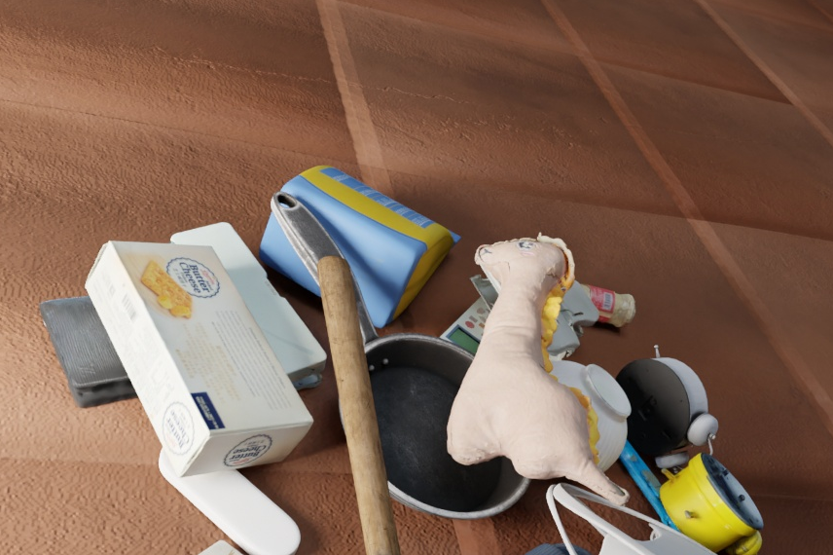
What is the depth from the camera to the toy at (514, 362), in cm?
79.0
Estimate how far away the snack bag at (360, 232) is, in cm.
94.9
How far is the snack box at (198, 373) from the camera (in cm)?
73.6
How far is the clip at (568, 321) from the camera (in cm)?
92.7
